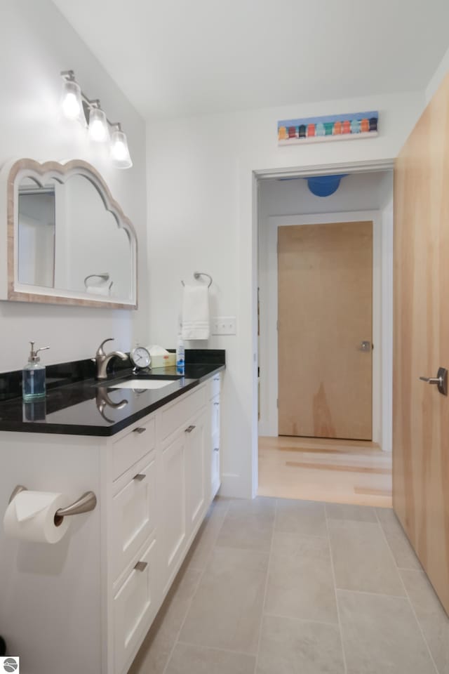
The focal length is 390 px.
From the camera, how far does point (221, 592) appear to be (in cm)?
159

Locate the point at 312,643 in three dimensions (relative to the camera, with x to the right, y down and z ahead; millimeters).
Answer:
(306, 1065, 1340)

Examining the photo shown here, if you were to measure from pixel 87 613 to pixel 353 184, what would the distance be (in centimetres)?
360

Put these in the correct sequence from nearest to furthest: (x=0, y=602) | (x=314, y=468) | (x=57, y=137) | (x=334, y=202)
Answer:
(x=0, y=602)
(x=57, y=137)
(x=314, y=468)
(x=334, y=202)

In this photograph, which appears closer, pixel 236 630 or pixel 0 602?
pixel 0 602

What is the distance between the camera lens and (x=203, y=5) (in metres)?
1.61

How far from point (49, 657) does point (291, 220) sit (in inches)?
136

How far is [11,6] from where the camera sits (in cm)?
137

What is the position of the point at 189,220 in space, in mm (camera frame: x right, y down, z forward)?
(-229, -756, 2492)

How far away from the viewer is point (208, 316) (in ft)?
7.74

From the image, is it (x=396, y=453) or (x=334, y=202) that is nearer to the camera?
(x=396, y=453)

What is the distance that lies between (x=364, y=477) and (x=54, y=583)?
2.31 metres

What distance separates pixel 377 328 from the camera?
3.54m

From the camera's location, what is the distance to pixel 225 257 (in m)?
2.44

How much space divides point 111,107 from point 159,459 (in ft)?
6.10

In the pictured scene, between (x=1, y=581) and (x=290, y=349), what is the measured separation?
2966 millimetres

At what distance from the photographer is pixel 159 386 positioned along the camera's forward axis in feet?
6.23

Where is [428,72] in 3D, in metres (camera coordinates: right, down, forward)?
(1.08, -1.40, 2.04)

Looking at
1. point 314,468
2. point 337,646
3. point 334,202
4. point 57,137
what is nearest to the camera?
point 337,646

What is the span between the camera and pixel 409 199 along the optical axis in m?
1.93

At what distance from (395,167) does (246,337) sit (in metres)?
1.30

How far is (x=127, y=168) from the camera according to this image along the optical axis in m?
2.15

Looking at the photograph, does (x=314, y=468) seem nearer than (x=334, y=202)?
Yes
